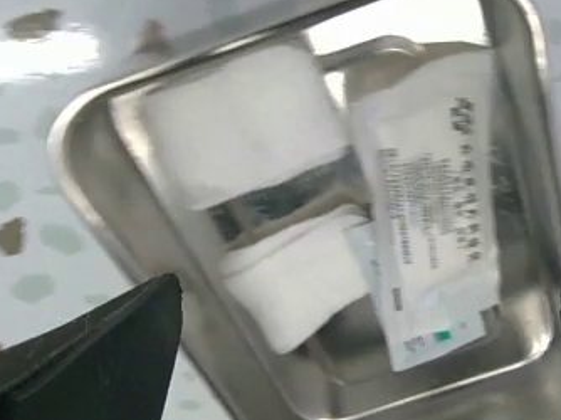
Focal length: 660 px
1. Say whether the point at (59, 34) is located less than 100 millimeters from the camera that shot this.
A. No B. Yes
A.
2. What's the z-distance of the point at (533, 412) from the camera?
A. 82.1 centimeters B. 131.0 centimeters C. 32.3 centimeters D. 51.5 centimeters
C.
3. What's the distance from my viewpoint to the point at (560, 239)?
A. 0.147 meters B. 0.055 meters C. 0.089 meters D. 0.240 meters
D.
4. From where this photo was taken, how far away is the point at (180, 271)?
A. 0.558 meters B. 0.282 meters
B.
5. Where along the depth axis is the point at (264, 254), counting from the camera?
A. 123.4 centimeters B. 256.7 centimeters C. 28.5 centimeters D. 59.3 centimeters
C.
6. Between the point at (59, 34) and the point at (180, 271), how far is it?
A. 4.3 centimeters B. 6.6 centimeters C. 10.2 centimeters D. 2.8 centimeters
C.
